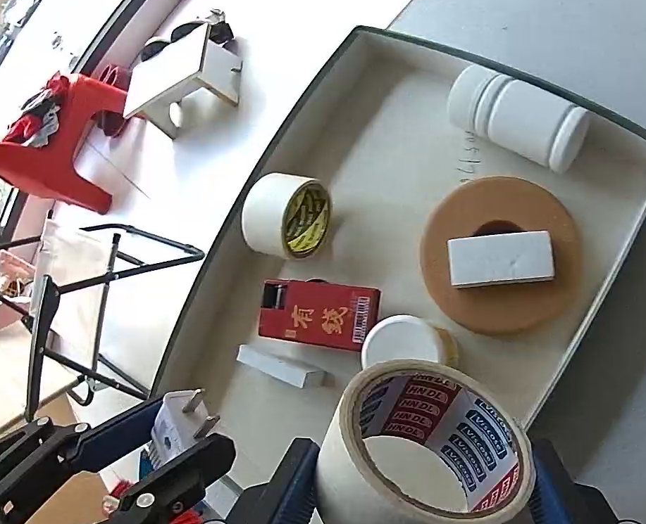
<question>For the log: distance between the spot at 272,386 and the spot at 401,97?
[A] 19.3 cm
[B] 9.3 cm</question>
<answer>A</answer>
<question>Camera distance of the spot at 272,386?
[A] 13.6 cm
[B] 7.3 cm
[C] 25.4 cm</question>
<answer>C</answer>
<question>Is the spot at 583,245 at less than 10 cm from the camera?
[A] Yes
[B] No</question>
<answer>B</answer>
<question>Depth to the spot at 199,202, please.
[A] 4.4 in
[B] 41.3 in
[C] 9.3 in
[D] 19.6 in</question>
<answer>B</answer>
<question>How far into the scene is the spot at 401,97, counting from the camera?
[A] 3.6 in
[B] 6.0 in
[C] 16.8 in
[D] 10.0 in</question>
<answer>D</answer>
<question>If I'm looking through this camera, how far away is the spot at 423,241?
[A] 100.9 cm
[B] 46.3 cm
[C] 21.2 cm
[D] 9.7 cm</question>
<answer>C</answer>
